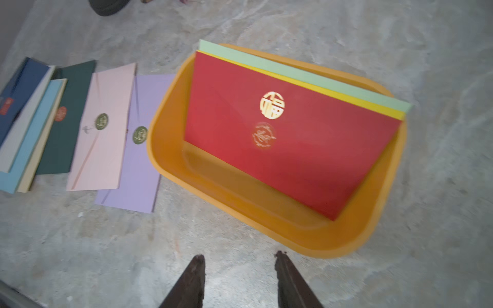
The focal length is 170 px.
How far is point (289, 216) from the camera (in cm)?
21.2
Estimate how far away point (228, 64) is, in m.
0.190
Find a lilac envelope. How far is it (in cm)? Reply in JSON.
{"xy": [134, 197], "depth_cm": 26.5}
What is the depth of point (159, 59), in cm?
32.0
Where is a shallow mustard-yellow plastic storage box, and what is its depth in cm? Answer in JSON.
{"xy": [259, 198], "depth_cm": 22.5}
